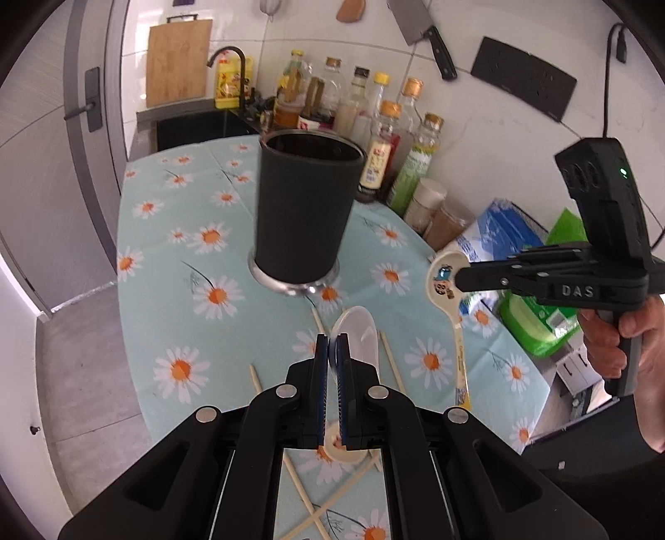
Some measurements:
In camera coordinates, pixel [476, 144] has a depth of 348 millimetres.
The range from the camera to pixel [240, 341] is 251 millimetres.
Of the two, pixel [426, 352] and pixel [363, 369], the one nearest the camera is pixel [363, 369].
